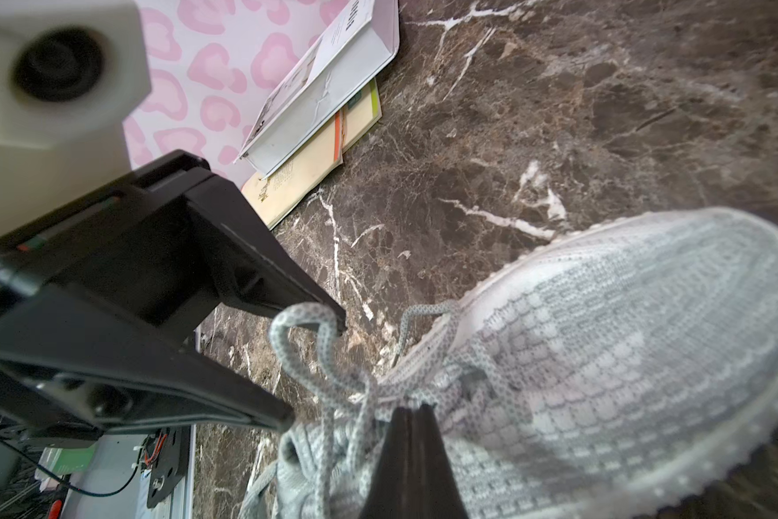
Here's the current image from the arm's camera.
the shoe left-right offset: Right by 6 centimetres.
